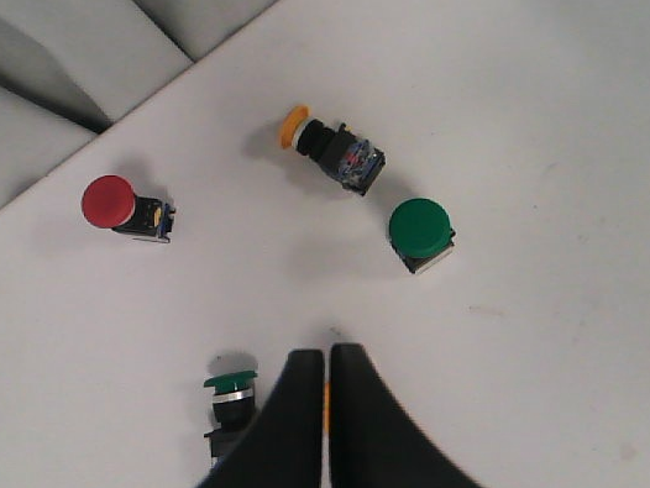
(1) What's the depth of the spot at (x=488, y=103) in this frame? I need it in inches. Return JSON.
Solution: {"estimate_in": 18}
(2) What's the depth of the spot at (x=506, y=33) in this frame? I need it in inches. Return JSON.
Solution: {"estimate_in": 18}
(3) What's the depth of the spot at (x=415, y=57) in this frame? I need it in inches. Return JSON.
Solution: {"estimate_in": 19}
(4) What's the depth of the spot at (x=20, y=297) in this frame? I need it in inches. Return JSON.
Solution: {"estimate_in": 20}
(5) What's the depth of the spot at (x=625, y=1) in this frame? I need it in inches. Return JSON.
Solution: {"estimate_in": 18}
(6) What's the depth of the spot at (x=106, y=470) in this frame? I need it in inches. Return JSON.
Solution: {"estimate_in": 19}
